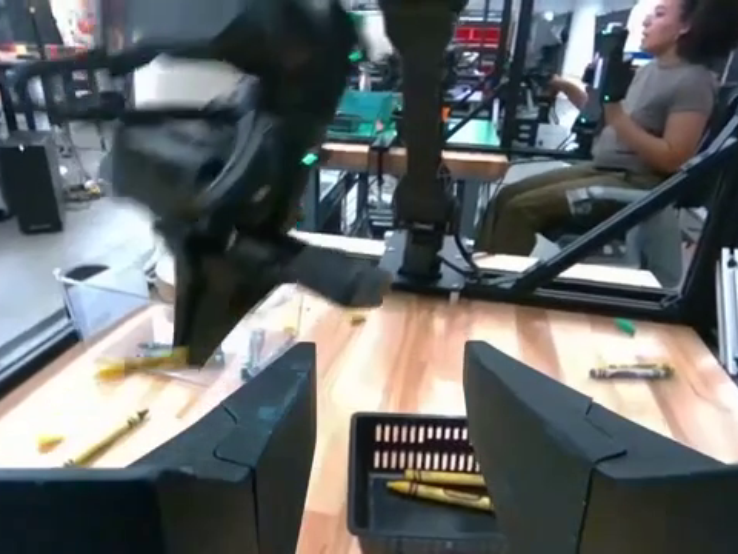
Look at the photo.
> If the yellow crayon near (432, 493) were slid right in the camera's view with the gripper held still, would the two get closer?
No
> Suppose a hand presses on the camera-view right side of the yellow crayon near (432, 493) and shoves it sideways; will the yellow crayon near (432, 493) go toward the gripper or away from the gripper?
Toward the gripper
